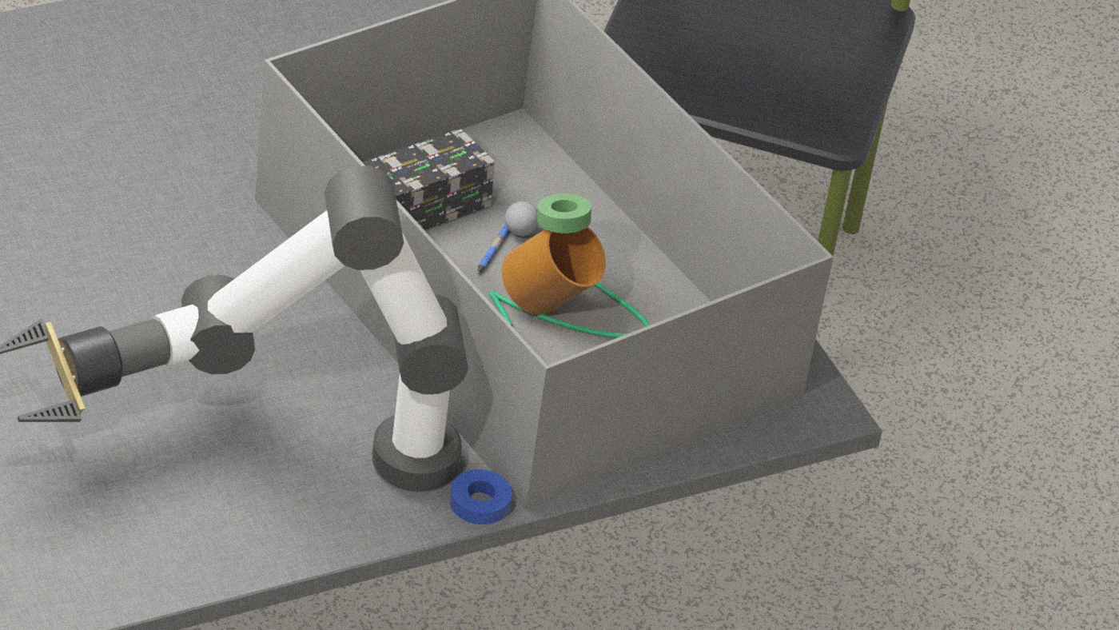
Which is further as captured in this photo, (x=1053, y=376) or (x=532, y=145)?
(x=1053, y=376)

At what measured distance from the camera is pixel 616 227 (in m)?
4.340

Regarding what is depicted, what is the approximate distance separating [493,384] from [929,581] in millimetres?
1400

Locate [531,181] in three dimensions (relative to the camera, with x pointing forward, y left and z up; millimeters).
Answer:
(4387, 36, 168)

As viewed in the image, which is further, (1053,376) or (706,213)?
(1053,376)

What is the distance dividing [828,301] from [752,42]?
50.0cm

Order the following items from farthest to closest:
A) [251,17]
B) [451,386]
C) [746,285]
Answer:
[251,17] > [746,285] > [451,386]

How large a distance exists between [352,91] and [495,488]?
0.598m

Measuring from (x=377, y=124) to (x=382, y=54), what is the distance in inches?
4.38

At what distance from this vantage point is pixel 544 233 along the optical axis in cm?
413.4

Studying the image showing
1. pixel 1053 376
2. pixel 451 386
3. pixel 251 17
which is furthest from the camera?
pixel 1053 376

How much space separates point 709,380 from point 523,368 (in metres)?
0.265

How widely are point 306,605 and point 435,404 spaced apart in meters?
1.139

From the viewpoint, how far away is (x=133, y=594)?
3805 millimetres

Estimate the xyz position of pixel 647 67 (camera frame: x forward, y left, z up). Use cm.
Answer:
(523.1, -13.2, 37.0)

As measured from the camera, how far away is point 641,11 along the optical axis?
17.489 feet

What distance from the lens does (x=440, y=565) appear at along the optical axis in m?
5.066

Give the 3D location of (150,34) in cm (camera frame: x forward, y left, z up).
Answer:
(452.3, 52.8, 36.2)

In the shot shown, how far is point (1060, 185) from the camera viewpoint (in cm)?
586.7

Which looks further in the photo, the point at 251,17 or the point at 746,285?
the point at 251,17

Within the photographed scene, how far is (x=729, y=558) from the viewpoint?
16.866 feet

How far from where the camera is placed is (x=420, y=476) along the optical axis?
3950 mm

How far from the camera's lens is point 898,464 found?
5.326 meters
